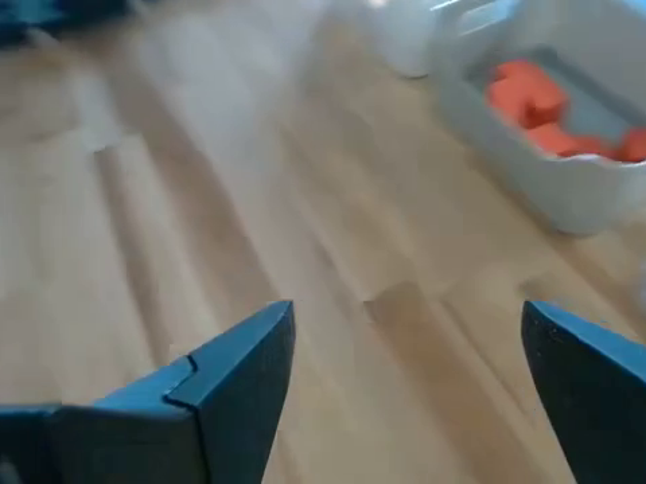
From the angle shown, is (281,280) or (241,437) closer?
(241,437)

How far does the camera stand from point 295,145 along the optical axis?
0.386 meters

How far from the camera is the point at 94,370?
0.291 m

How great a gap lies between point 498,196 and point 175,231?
25.1 centimetres

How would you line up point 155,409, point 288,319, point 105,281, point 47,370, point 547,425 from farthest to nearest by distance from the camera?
1. point 105,281
2. point 47,370
3. point 547,425
4. point 288,319
5. point 155,409

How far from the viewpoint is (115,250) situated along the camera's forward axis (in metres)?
0.343

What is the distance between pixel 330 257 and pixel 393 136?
13.3 cm

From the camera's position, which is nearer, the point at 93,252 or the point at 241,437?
the point at 241,437

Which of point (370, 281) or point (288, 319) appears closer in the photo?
point (288, 319)

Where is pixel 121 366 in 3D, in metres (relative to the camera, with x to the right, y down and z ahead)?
(-0.126, 0.079, 0.290)

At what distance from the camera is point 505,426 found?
238 mm

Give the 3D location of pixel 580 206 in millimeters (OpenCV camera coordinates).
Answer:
(167, -23, 265)

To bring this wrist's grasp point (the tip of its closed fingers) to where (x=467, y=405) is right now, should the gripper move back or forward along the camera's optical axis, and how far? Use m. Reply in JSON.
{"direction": "forward", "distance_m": 0.140}

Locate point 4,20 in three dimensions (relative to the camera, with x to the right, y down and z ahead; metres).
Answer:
(-0.339, -0.238, 0.508)

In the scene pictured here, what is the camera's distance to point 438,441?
0.239 m

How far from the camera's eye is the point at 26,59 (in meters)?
0.505

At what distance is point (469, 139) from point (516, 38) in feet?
0.373

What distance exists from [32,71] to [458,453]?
1.779ft

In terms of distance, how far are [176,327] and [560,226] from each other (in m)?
0.273

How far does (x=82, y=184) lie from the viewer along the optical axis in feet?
1.270

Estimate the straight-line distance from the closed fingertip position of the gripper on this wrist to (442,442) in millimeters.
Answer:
168

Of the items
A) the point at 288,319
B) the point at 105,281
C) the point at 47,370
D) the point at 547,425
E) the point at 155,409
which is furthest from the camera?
the point at 105,281

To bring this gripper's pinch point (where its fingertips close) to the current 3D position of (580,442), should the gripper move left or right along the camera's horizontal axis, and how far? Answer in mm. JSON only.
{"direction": "right", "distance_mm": 26}

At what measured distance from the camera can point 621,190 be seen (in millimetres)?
243

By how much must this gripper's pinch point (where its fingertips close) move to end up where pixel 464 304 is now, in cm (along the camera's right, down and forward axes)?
(7.2, 2.3, 17.6)

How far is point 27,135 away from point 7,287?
169mm

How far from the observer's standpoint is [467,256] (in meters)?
0.304
